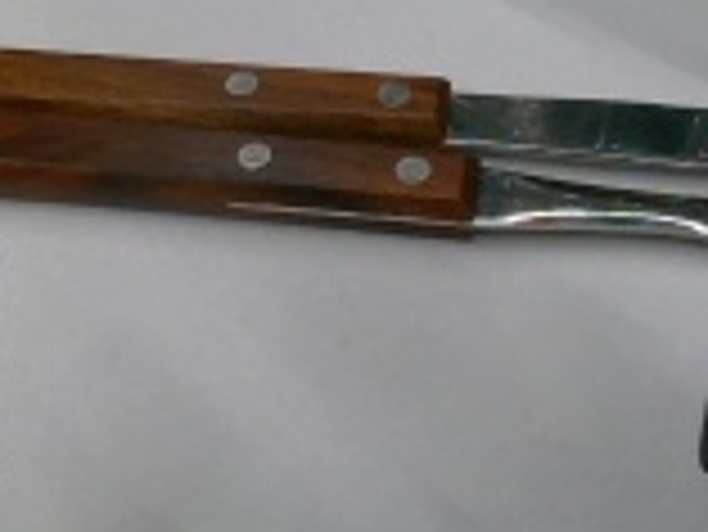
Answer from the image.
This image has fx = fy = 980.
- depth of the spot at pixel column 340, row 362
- 5.9 inches
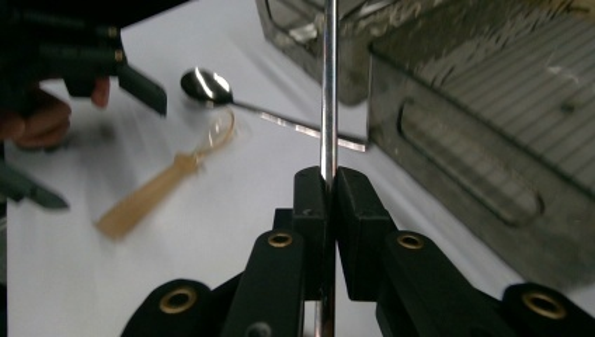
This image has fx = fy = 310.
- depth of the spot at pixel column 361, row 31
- 7.8 inches
